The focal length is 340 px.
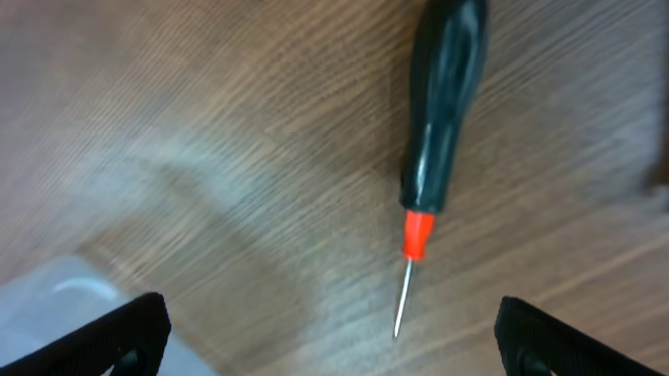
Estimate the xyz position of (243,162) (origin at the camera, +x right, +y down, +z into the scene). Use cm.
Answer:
(-3.9, -1.1, 15.0)

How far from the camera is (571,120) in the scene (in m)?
0.124

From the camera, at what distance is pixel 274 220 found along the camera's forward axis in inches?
6.24

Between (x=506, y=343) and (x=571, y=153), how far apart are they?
80 millimetres

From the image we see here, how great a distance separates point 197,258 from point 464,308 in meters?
0.134

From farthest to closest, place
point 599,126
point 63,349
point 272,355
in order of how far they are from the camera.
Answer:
point 272,355 → point 599,126 → point 63,349

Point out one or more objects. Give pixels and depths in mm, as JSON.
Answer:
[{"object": "screwdriver", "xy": [444, 116], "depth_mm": 112}]

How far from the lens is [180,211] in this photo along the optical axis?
0.165 metres

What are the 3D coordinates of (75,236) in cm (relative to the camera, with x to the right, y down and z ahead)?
(-13.8, 2.7, 18.1)

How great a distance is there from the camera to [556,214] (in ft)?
0.450

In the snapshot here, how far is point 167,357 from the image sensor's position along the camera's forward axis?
0.204 m

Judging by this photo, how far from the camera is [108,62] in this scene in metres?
0.144

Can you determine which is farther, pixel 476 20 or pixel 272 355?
pixel 272 355

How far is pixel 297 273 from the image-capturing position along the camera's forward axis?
0.167 metres

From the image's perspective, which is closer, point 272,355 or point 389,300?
point 389,300

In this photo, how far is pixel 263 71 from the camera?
0.443 ft

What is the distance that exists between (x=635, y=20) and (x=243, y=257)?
179 mm

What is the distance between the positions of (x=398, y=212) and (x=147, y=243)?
12.9 cm
